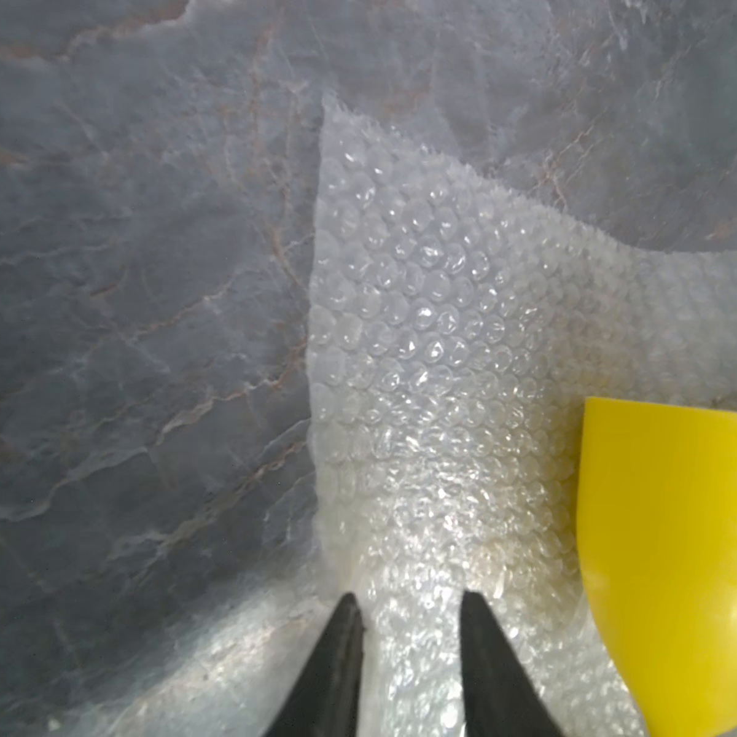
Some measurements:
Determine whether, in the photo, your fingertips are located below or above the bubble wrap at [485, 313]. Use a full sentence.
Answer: In the photo, the fingertips are below the bubble wrap at [485, 313].
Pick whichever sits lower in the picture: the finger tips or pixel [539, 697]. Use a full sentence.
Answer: Pixel [539, 697] is lower in the picture.
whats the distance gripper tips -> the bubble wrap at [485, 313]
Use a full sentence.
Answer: The Euclidean distance from the gripper fingertips to the bubble wrap at [485, 313] is 91 millimetres.
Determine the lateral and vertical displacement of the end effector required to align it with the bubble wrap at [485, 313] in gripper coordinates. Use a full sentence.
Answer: The in-plane displacement from the gripper axis to the bubble wrap at [485, 313] amounts to 27 millimetres right and 39 millimetres up.
